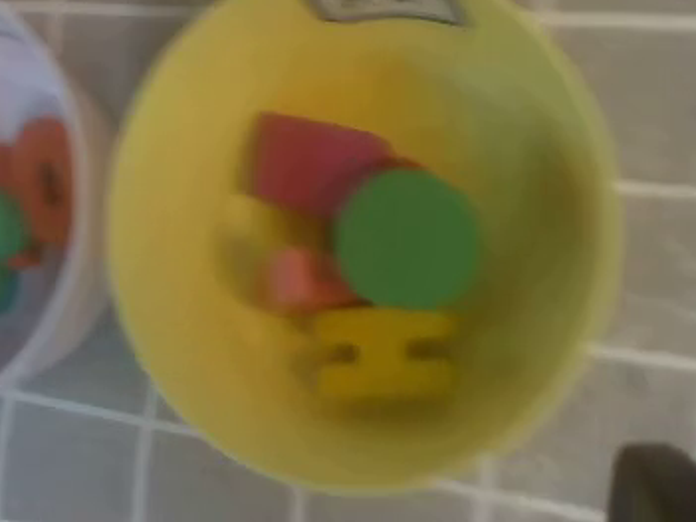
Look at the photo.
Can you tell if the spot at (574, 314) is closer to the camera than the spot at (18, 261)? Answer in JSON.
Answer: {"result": true}
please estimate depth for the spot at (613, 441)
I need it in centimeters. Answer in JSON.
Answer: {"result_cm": 29.5}
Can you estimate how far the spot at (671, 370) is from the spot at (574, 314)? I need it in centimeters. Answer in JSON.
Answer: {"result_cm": 3.6}
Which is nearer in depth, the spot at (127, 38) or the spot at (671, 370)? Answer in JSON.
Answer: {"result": "spot at (671, 370)"}
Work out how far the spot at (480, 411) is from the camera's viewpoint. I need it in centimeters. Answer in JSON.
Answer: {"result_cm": 28.2}
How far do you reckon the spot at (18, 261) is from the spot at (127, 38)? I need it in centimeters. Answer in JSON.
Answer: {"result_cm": 7.3}
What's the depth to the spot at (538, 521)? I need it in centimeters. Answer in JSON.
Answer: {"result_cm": 29.9}
